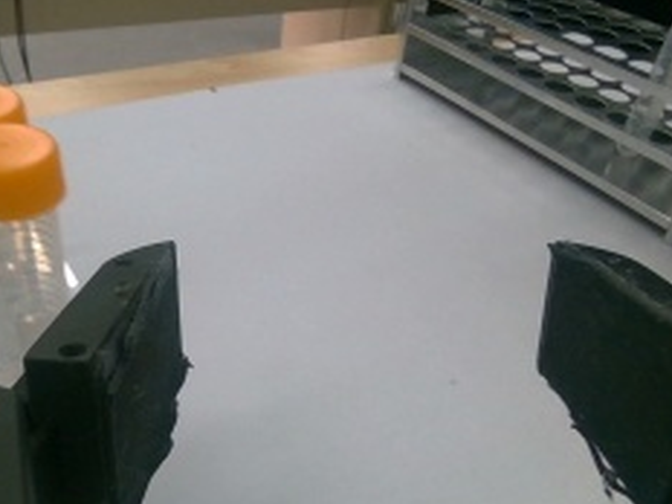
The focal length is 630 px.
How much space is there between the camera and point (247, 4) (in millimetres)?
1635

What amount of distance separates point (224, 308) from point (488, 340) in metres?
0.114

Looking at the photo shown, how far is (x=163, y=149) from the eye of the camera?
0.370m

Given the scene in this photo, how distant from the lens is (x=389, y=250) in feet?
1.042

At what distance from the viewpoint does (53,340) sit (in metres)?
0.071

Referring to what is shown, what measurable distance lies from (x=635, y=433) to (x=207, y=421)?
165mm

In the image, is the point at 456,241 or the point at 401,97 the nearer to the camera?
the point at 456,241

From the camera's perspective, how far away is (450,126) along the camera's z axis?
0.442m

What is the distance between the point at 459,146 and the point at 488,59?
0.062 metres

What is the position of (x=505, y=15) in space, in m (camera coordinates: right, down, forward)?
(0.107, -0.150, 0.413)

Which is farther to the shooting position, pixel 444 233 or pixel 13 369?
pixel 444 233

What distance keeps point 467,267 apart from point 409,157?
0.108 metres

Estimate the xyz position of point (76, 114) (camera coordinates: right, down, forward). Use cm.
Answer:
(-16.4, -8.7, 39.1)

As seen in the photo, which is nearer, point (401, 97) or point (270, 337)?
point (270, 337)

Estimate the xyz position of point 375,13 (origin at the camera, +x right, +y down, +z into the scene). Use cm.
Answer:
(10.7, -67.3, 181.0)

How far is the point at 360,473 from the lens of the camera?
0.212m

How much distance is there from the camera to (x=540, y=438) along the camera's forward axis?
234 millimetres

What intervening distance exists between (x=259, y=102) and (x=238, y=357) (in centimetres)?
23.7

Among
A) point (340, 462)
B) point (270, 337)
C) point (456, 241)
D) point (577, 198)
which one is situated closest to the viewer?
point (340, 462)

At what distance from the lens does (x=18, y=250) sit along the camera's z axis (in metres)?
0.125

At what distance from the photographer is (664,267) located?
1.100 ft

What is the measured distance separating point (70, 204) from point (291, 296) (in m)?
0.128

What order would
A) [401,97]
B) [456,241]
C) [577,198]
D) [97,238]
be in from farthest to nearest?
[401,97], [577,198], [456,241], [97,238]
